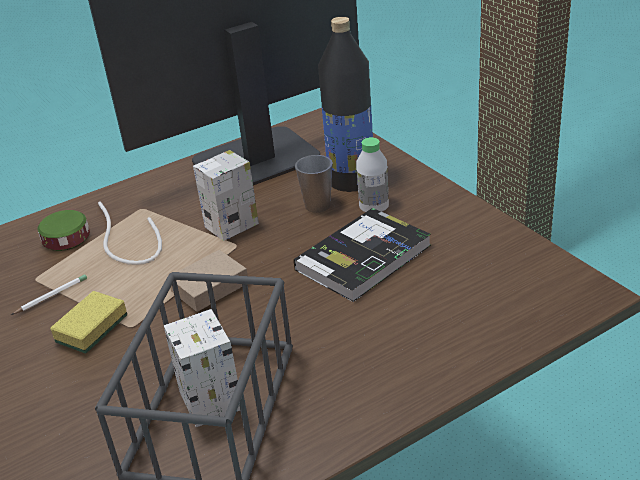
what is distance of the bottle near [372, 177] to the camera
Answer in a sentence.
The range from the camera to the bottle near [372, 177] is 1.49 m.
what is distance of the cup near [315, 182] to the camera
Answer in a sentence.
The range from the camera to the cup near [315, 182] is 1.50 m.
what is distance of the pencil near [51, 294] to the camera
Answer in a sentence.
The range from the camera to the pencil near [51, 294] is 1.40 m.
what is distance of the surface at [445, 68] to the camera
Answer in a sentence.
The range from the camera to the surface at [445, 68] is 3.89 m.
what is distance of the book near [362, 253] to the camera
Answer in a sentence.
The range from the camera to the book near [362, 253] is 1.39 m.
